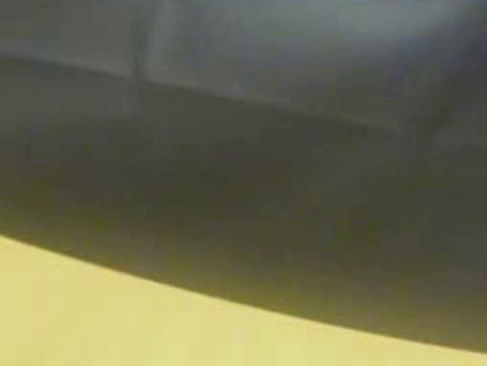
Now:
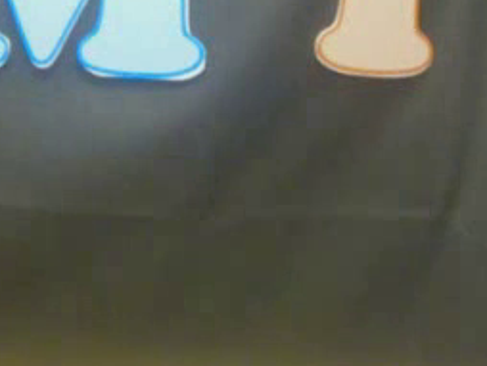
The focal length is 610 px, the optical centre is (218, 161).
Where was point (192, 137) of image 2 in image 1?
[429, 52]
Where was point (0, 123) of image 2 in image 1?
[229, 12]
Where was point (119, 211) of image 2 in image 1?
[343, 120]
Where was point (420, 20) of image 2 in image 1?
out of view
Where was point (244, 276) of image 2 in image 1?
[453, 208]
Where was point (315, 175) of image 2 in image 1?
out of view
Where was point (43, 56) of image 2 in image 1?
out of view
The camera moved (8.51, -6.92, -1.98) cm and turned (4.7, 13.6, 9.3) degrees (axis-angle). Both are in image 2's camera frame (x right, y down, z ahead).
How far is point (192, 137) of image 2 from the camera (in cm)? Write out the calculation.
Same point in image 1: (429, 52)
Lens distortion: too large to triangulate
Estimated depth: about 67.4 cm
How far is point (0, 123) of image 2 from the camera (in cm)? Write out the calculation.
Same point in image 1: (229, 12)
Lens distortion: too large to triangulate
Estimated depth: about 67.2 cm
